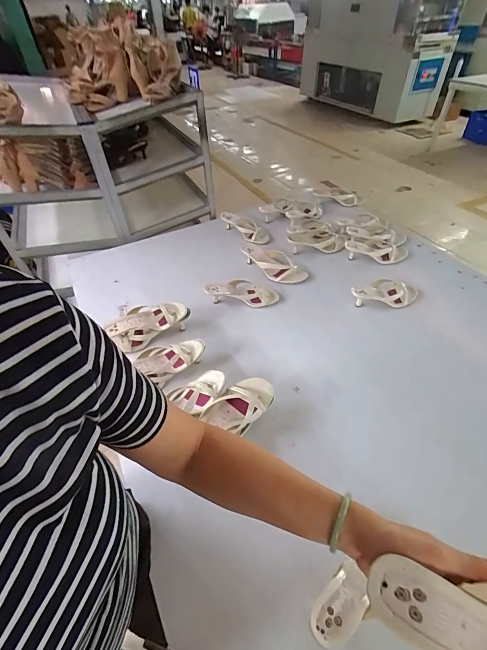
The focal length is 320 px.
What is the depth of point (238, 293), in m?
0.956
